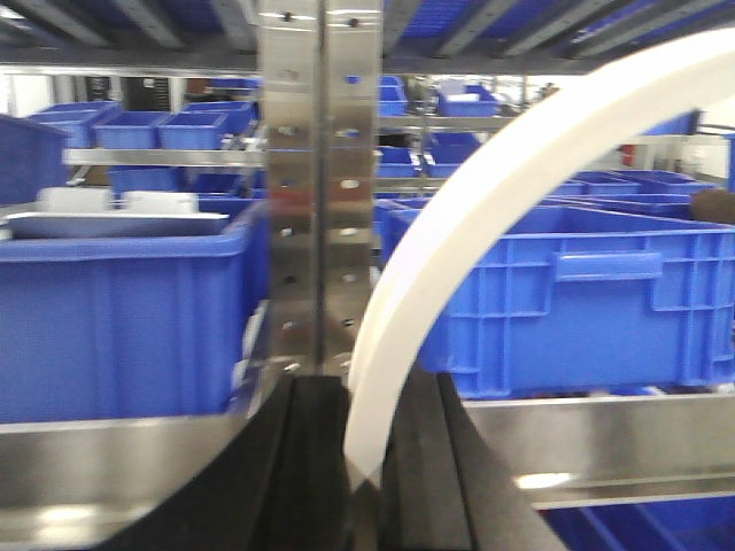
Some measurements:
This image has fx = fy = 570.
Of the handled blue bin at x=551, y=299 and the curved white pipe at x=459, y=219, the camera is farther from the handled blue bin.
The depth at the upright post at x=323, y=172 is 21.4 inches.
Seen from the camera, the steel shelf rail at x=597, y=441 lies at a depth of 21.5 inches.
The camera is separated from the point at x=507, y=264 by 20.5 inches.
In camera coordinates, the point at x=92, y=379 has a depth of 18.6 inches.
The point at x=347, y=525 appears at a camera distance of 3.1 inches.
The actual distance between the curved white pipe at x=459, y=219 and the steel shelf rail at x=597, y=441 is close to 21.3 inches.
